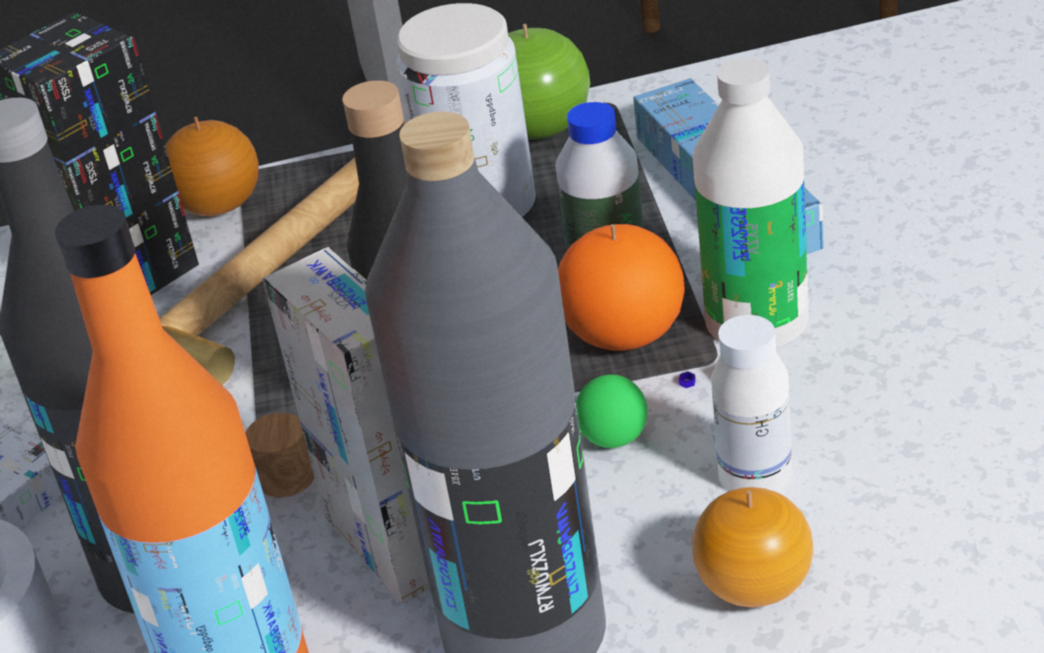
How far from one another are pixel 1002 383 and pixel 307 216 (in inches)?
19.14

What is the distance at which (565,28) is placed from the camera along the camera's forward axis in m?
2.96

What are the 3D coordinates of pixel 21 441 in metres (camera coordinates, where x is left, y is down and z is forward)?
(0.304, 0.070, 1.087)

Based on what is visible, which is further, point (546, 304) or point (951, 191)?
point (951, 191)

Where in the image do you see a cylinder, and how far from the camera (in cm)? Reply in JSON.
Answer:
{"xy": [280, 455], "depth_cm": 103.9}

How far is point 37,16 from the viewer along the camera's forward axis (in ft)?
10.62

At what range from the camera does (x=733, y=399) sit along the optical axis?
0.97 m

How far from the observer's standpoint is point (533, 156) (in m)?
1.32

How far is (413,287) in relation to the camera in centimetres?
77.9

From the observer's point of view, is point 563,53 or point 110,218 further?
point 563,53

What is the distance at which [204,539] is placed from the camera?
2.703 ft

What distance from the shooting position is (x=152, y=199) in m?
1.21

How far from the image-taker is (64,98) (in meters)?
1.13

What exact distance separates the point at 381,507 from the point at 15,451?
0.28 meters

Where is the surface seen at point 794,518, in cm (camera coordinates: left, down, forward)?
(-14.0, 9.9, 92.1)

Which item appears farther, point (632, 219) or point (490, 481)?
point (632, 219)

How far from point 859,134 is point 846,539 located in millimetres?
409

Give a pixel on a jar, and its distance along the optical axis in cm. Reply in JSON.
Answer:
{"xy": [472, 86], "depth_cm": 116.7}

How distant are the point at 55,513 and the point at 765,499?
17.00 inches
